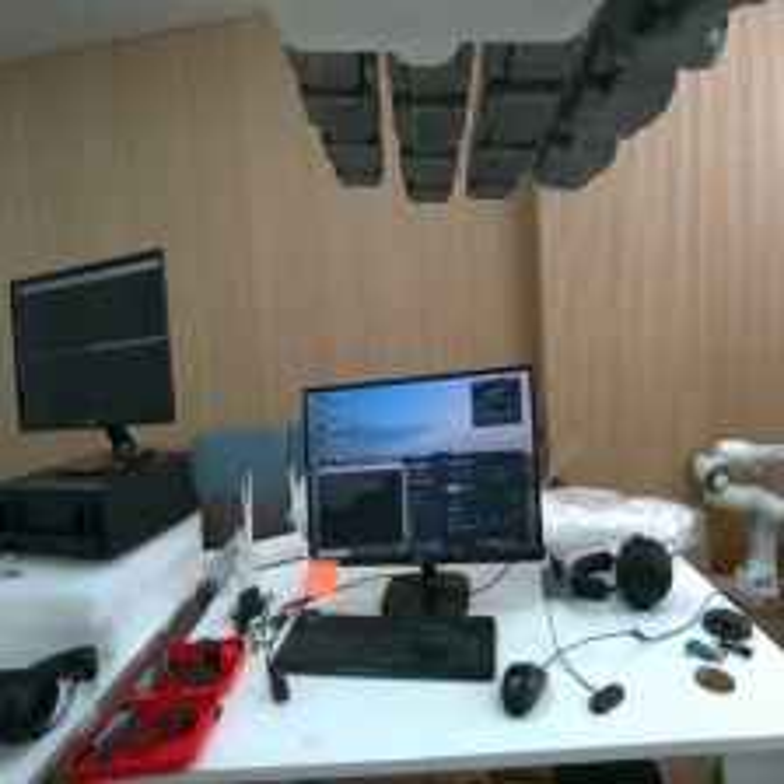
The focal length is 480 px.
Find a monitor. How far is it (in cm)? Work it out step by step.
Position in the image: (432, 470)
Endpoints: (311, 500), (538, 488)
Apparent size = √((538 − 311)² + (500 − 488)²) = 227 px
Physical size ≈ 52.8 cm
Depth = focal length × physical size ÷ apparent size = 480 × 52.8 ÷ 227 = 111.6 cm
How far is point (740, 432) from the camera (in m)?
2.524
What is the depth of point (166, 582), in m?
1.233
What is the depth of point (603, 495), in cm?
129.6
